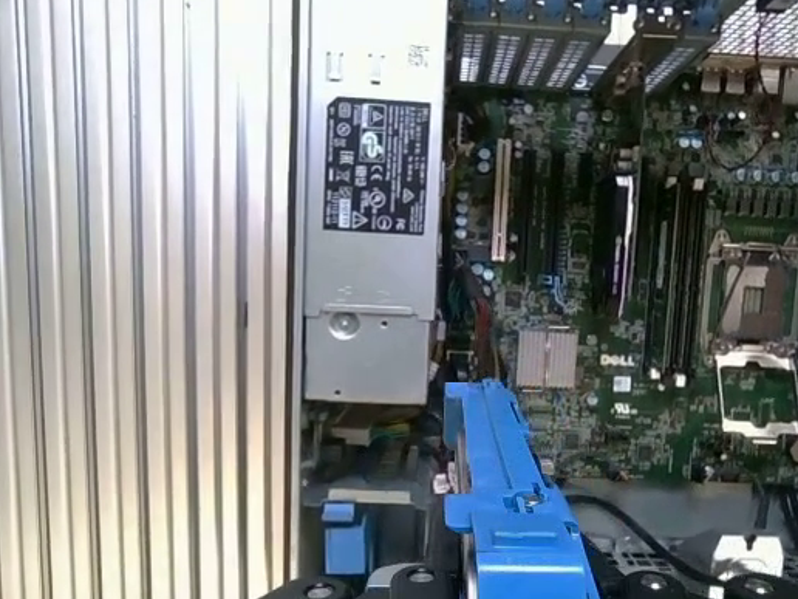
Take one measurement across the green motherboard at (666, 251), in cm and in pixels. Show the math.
Actual span ≈ 29.6 cm
Edge pixels: (666, 95), (666, 480)
Span in the image = 480 − 95 = 385 px
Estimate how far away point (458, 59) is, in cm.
39.4
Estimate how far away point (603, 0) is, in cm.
31.7
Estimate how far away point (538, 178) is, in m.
0.457
